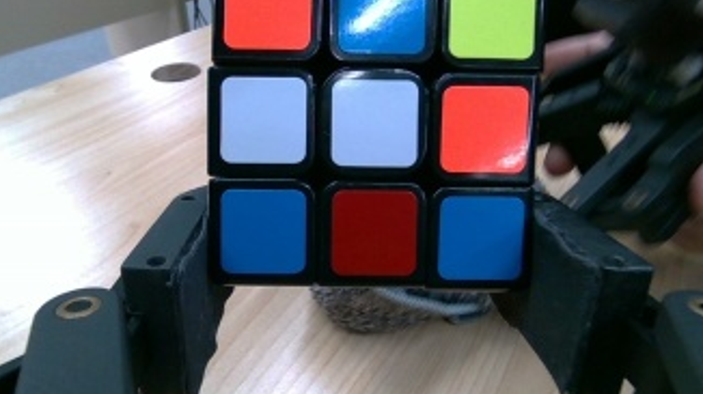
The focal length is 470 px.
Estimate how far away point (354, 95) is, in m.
0.09
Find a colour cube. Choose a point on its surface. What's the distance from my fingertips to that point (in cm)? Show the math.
Where the fingertips would meet: pixel (353, 219), depth ≈ 11.2 cm
Colour cube: pixel (378, 52), depth ≈ 8.4 cm
Ahead = object depth − fingertip depth = 8.4 − 11.2 = -2.8 cm
Right of the fingertips ≈ 0.2 cm
Down from the fingertips ≈ -3.0 cm
Straight-line distance = √(ahead² + right² + down²) = √((-2.8)² + 0.2² + (-3.0)²) = 4.1 cm
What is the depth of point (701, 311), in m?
0.07
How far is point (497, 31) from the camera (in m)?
0.08
